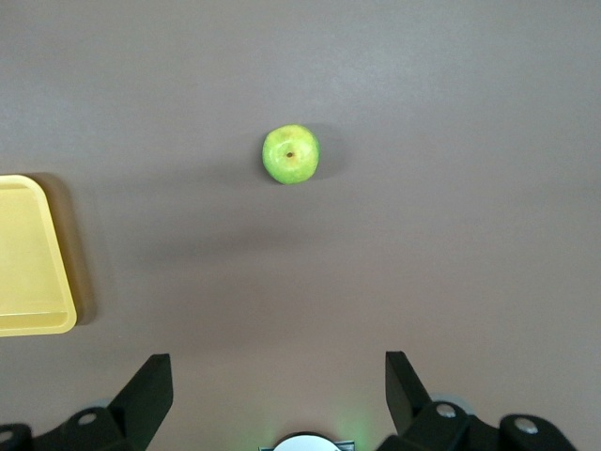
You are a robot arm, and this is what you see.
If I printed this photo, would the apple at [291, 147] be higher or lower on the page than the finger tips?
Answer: Higher.
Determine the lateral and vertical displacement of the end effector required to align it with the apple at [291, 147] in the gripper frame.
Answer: 1 mm to the left, then 126 mm up.
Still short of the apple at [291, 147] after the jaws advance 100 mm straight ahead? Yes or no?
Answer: Yes.
